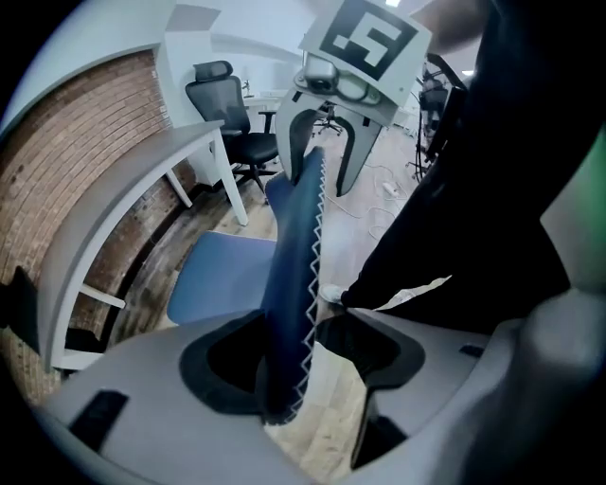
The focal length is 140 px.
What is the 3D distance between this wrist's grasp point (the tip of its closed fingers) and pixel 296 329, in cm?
2.8

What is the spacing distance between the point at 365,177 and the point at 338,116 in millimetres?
1721

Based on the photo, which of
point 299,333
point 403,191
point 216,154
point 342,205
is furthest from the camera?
point 403,191

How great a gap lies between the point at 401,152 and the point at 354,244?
2.577m

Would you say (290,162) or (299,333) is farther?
(290,162)

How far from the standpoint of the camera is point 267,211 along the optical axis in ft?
3.848

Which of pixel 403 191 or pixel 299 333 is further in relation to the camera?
pixel 403 191

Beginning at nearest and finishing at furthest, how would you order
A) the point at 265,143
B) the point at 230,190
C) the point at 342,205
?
1. the point at 230,190
2. the point at 265,143
3. the point at 342,205

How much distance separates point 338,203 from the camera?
4.183ft

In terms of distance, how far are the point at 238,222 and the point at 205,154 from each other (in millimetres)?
708

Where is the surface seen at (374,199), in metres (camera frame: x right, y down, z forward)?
(0.712, -0.419, 1.336)

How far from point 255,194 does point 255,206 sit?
0.564 ft

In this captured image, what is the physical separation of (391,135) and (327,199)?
3394mm

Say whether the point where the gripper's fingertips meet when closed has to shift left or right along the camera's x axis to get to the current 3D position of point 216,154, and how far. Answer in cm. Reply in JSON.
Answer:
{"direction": "left", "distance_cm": 46.1}

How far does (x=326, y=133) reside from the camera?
237.4 centimetres

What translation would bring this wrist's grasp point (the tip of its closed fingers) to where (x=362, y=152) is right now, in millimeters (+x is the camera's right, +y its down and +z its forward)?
(51, -144, 16)

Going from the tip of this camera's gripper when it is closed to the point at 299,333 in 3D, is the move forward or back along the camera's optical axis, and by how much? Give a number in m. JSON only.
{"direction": "back", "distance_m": 0.026}

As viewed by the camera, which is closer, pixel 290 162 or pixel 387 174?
pixel 290 162

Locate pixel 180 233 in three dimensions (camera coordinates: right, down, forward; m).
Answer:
(-1.095, -0.062, 1.026)

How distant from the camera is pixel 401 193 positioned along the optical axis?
1.432 m

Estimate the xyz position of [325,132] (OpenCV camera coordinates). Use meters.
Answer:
(0.411, -2.141, 2.401)

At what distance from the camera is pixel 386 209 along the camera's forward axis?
1.264m

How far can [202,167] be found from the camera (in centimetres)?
106.0

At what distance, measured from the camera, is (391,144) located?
2394 millimetres

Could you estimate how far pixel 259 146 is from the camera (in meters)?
0.921

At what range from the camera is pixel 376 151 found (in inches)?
81.00

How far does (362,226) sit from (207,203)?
1448 millimetres
